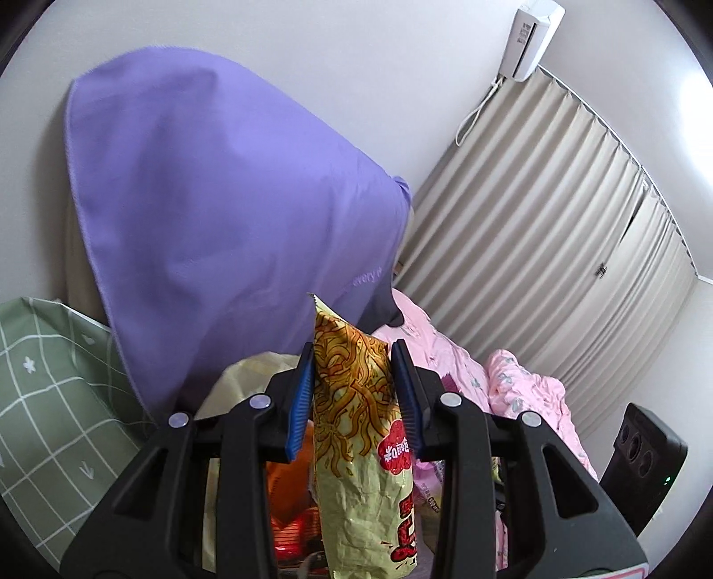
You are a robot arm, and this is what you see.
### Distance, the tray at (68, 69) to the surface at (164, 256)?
I can't find the tray in this picture.

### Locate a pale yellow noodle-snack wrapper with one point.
(357, 423)

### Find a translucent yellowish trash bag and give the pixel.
(241, 379)

